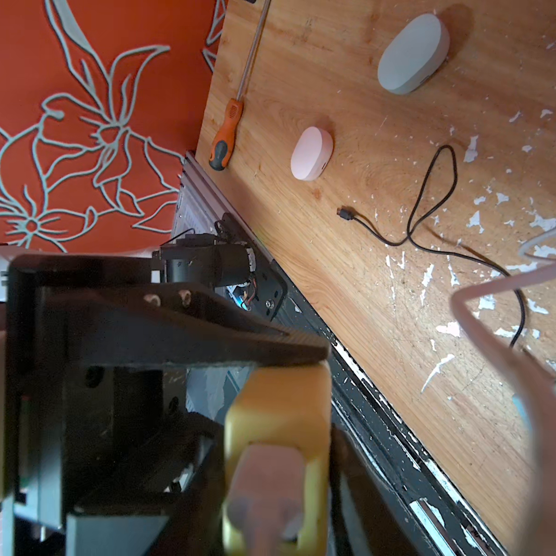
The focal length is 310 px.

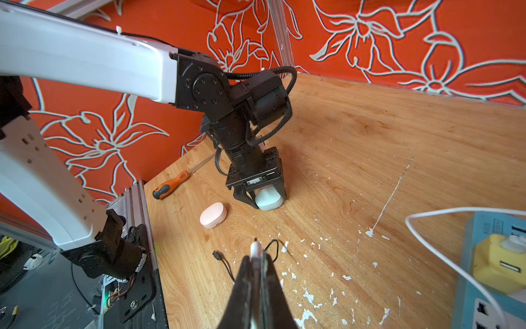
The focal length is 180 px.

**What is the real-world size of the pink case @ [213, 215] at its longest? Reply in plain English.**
Somewhere around 6.2 centimetres.

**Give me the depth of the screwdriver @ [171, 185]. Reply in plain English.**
Roughly 54.1 centimetres from the viewpoint.

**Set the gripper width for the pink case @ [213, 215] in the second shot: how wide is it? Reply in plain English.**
I'd put it at 4.3 centimetres.

